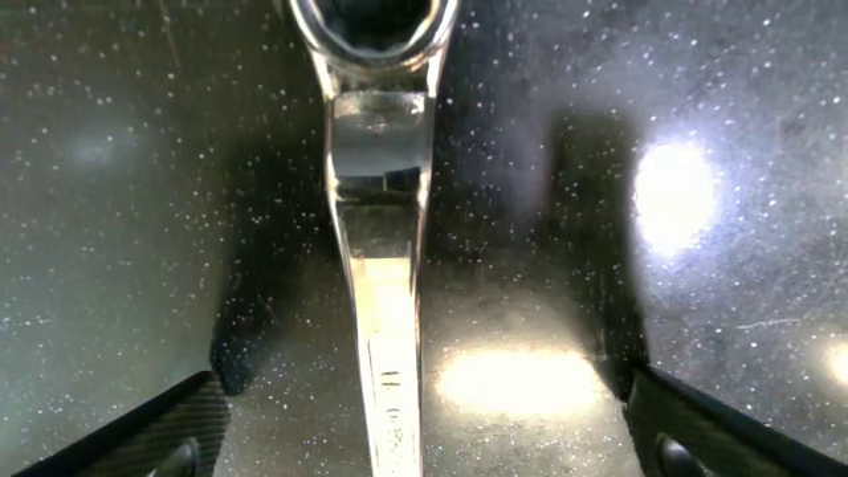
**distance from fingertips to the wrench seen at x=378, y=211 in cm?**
Approximately 4.6 cm.

